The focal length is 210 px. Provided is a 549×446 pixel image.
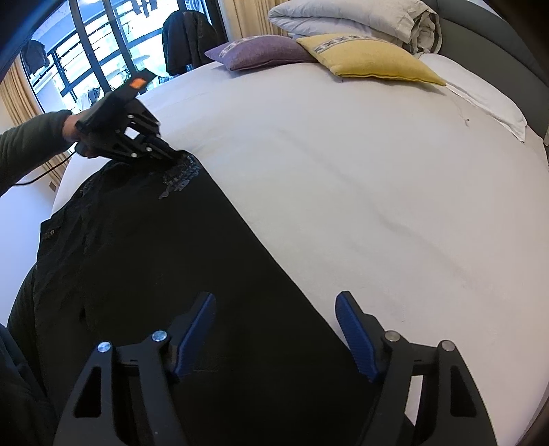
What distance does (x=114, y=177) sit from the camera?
0.273 m

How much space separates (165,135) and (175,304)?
0.414 m

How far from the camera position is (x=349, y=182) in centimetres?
23.8

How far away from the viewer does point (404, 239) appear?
183mm

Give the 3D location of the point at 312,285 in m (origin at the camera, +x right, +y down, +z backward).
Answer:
(0.033, 0.041, -0.171)

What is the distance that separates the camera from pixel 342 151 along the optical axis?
0.906 feet

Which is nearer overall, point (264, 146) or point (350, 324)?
point (350, 324)

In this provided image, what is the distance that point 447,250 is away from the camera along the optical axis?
16.9 centimetres

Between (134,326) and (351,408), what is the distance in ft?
0.659

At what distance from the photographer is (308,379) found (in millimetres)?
118

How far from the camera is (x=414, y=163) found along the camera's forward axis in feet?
0.833

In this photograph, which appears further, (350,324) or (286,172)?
(286,172)

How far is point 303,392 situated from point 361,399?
0.042 meters

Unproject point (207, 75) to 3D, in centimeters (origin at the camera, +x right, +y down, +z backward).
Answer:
(-29.0, -71.9, -70.6)

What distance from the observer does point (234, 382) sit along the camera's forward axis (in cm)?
12.7

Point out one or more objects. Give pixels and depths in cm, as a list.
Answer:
- white bed (360, 192): 22.6 cm
- pants (144, 261): 18.8 cm

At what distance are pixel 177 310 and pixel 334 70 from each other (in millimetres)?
685

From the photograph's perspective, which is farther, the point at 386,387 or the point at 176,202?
the point at 176,202
